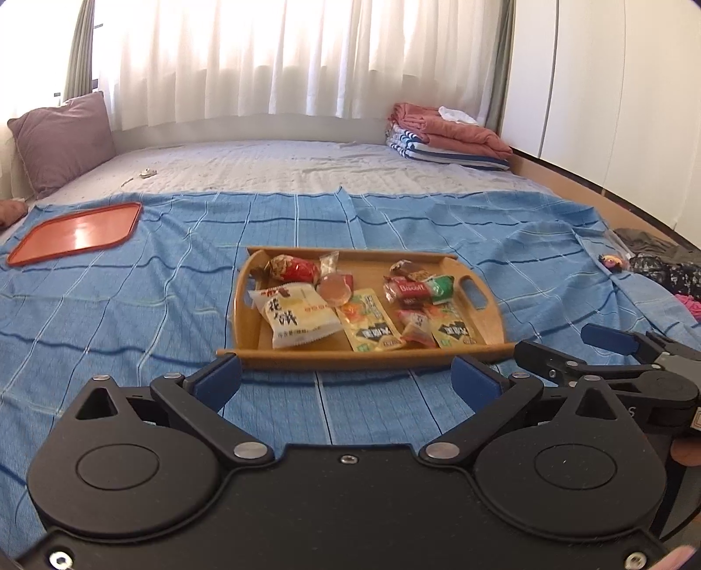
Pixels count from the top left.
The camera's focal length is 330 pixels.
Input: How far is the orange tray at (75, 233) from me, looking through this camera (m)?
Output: 0.572 m
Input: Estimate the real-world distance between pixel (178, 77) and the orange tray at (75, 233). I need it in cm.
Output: 115.4 cm
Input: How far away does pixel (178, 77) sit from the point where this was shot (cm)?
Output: 126.3 cm
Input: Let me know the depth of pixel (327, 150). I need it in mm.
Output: 1431 mm
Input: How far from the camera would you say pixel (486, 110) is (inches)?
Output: 65.9 in
